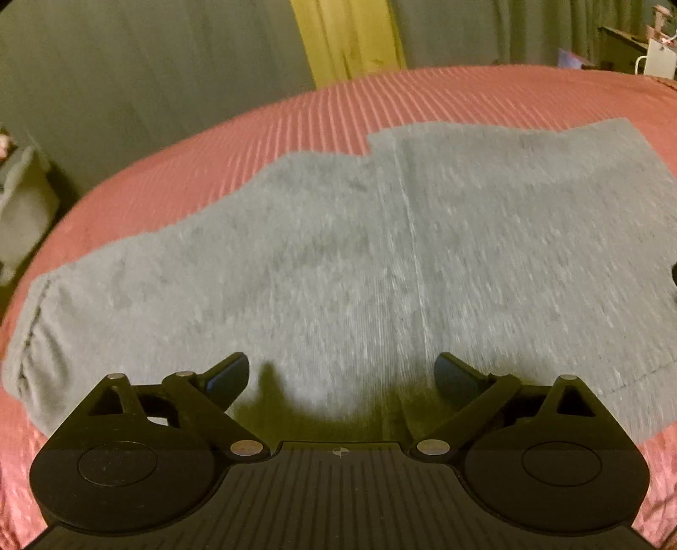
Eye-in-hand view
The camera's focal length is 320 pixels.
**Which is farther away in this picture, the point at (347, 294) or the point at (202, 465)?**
the point at (347, 294)

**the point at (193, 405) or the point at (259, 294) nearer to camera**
the point at (193, 405)

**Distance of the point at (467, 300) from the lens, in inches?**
6.6 inches

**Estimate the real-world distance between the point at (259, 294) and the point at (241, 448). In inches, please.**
5.7 inches

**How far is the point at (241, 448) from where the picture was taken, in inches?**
2.4 inches

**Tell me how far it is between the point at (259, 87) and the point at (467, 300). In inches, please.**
48.6 inches

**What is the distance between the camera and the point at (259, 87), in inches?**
41.2 inches

